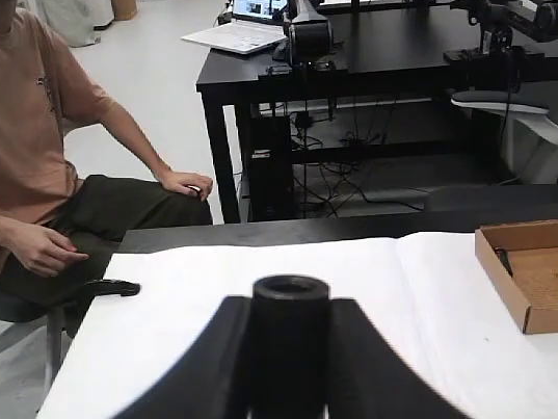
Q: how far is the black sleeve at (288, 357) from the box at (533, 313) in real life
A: About 1.7 feet
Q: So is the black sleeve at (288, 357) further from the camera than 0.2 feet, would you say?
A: Yep
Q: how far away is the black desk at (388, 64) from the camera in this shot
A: About 4.8 feet
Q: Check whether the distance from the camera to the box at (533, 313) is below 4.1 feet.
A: Yep
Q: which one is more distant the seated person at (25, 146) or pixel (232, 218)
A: Pixel (232, 218)
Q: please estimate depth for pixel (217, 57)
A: About 5.4 feet
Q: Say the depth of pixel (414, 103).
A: About 9.5 feet
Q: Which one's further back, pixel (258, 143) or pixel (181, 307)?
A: Pixel (258, 143)
